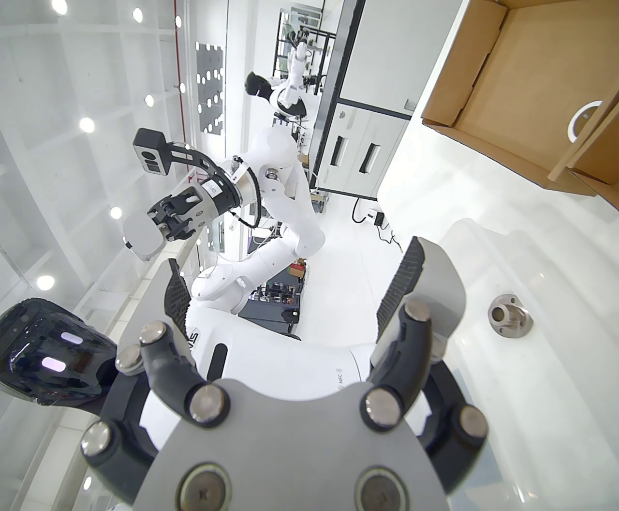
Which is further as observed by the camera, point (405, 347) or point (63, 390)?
point (63, 390)

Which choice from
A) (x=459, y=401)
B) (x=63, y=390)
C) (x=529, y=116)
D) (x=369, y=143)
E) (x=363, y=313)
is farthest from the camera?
(x=363, y=313)

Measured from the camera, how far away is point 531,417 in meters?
0.235

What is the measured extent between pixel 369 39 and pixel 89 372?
111.0 cm

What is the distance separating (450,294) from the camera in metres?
0.078

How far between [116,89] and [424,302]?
5963 millimetres

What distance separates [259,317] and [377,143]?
5376 millimetres

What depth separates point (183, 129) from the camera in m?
6.355

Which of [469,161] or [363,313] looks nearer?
[469,161]

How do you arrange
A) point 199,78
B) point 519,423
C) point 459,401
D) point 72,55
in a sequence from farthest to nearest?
1. point 199,78
2. point 72,55
3. point 519,423
4. point 459,401

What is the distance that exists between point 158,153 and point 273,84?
195.7 cm

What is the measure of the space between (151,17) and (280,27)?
2657 millimetres

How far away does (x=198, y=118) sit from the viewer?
21.029ft

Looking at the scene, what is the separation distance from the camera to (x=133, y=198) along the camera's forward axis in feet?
16.747

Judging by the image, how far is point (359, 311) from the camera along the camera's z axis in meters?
2.705

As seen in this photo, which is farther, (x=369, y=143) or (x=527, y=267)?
(x=369, y=143)

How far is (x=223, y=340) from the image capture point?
1.376 ft

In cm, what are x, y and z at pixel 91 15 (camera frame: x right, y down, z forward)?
(-315.6, -352.9, 313.0)

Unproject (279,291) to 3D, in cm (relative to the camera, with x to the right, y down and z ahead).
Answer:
(-50.2, 109.8, 567.1)

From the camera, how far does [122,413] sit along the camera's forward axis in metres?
0.061

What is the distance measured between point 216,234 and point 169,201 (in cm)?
652.7

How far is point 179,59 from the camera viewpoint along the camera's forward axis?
5439 millimetres

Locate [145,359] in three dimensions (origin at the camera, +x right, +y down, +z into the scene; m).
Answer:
(-0.046, 0.034, 0.068)
